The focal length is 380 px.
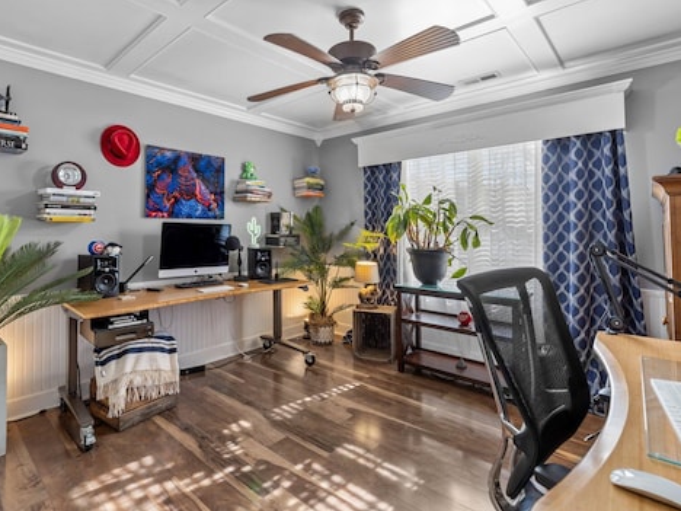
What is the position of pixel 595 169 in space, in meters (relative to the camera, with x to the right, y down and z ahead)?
(1.87, -0.65, 2.95)

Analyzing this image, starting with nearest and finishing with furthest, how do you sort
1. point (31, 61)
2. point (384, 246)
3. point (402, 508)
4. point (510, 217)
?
point (402, 508) → point (31, 61) → point (510, 217) → point (384, 246)

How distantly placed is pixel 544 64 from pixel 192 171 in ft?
9.71

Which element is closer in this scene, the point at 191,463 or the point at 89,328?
the point at 191,463

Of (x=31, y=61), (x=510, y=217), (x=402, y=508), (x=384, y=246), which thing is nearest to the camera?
(x=402, y=508)

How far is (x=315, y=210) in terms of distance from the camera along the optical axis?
4302 millimetres

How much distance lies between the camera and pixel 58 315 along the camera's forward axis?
2513 millimetres

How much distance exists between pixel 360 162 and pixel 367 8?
2071 millimetres

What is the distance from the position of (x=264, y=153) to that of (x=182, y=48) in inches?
63.6

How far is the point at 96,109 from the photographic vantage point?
8.81 feet

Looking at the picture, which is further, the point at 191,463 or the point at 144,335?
the point at 144,335

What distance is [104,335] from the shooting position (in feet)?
7.60

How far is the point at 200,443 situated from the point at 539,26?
3.22 meters

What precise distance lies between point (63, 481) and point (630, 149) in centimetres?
404

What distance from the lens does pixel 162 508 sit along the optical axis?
1.67 metres

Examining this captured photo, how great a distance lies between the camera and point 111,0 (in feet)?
6.08

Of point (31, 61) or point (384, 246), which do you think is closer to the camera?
point (31, 61)

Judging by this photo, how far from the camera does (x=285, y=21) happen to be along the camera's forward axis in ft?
6.96

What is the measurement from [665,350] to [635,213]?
168cm

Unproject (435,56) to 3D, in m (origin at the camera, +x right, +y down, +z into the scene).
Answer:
(0.65, -1.41, 2.65)

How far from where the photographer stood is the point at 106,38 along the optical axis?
2215mm

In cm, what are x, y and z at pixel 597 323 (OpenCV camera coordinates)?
(185, 49, 295)

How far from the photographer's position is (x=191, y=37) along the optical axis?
2254 millimetres
